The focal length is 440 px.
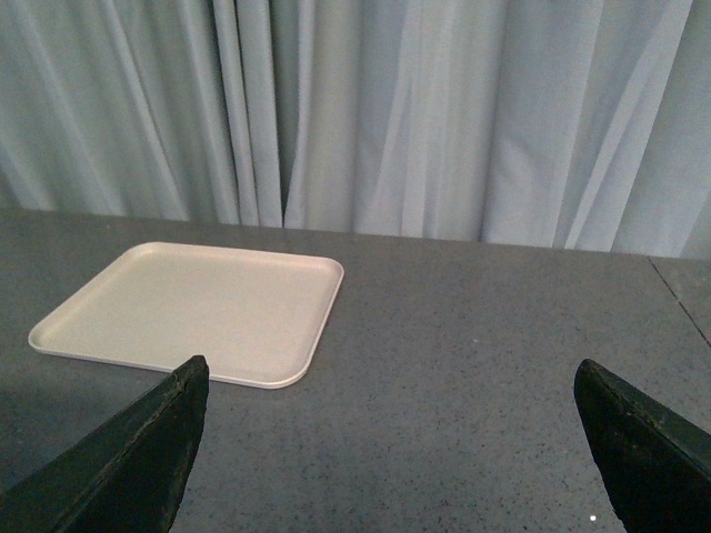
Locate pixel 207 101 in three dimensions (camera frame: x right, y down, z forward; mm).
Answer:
(-199, -228, 588)

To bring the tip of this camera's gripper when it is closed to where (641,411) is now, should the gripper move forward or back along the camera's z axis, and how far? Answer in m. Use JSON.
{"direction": "back", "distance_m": 0.022}

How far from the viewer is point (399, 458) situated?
1.152 feet

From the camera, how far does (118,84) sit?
2.033ft

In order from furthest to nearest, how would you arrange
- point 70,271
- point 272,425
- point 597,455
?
1. point 70,271
2. point 272,425
3. point 597,455

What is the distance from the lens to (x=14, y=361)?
44.6cm

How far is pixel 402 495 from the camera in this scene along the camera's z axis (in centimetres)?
32.4

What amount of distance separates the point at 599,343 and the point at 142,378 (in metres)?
0.465

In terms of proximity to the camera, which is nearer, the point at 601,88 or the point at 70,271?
the point at 601,88

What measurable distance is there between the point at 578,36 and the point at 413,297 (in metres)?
0.327

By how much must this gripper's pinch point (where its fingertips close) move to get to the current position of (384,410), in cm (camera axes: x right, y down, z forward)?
(1.8, 10.0, 29.0)

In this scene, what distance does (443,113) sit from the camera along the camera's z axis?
54.9cm

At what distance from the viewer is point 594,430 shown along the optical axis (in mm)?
91

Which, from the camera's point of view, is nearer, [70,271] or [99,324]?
[99,324]

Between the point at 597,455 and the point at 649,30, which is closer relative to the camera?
the point at 597,455

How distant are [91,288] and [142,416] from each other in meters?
0.556

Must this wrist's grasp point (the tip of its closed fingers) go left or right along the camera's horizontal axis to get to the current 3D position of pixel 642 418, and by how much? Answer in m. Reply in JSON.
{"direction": "right", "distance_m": 0.043}

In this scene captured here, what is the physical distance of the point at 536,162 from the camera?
0.542 m

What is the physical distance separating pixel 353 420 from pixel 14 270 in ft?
1.730

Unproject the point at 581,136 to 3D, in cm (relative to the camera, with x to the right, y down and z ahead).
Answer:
(26.5, -16.0, 51.6)

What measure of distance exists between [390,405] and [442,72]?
381mm

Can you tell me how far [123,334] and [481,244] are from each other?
48.3 cm

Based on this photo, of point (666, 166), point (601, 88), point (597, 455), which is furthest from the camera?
point (666, 166)

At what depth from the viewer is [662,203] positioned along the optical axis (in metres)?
0.549

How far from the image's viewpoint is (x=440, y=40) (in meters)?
0.495

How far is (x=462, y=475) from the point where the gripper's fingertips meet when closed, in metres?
0.281

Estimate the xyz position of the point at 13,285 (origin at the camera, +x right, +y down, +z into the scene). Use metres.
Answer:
(-0.439, 0.018, 0.562)
